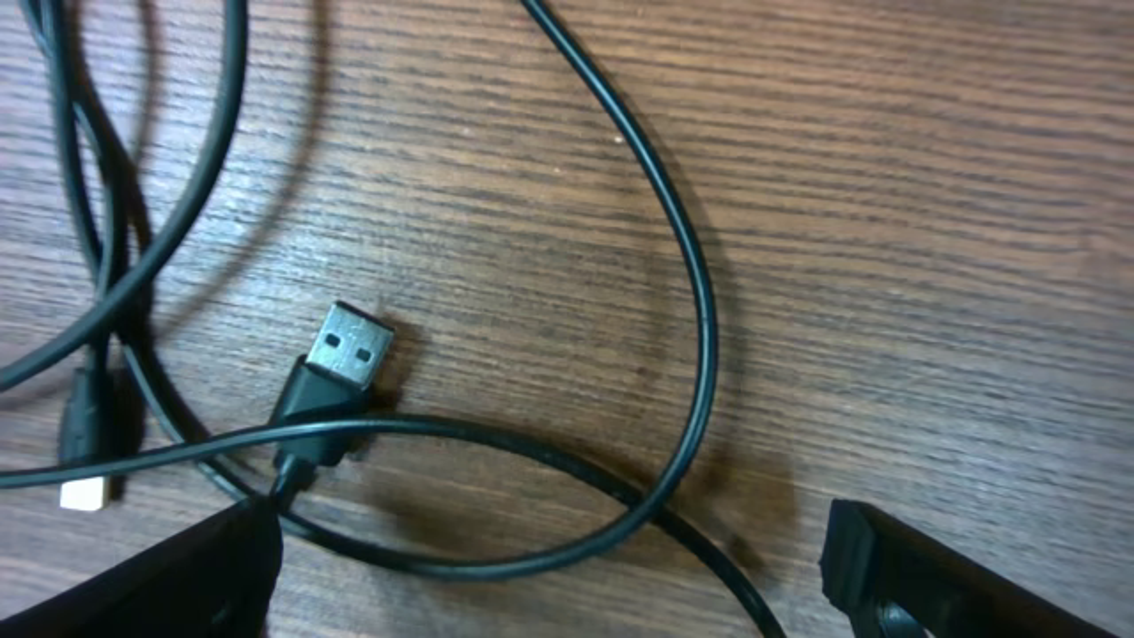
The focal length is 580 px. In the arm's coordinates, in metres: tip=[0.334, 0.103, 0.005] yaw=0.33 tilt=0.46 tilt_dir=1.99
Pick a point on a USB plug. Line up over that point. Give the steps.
USB plug: at (348, 351)
Where the gripper would land: (564, 502)
Gap right in the picture: about -0.039 m
Gap up in the picture: about 0.029 m
Picture right, in the arm's axes = (cos(yaw), sin(yaw)) = (cos(0.33), sin(0.33)) = (0.946, 0.324)
Picture up, in the arm's axes = (-sin(yaw), cos(yaw)) = (-0.324, 0.946)
Move = gap right * picture right + gap up * picture up = -0.039 * (0.946, 0.324) + 0.029 * (-0.324, 0.946) = (-0.046, 0.015) m
Target = tip + move = (0.334, 0.103) + (-0.046, 0.015) = (0.288, 0.118) m
Length of the move = sqrt((-0.046)^2 + 0.015^2) = 0.048 m
Already lined up (within 0.02 m)? 0.048 >= 0.02, so no
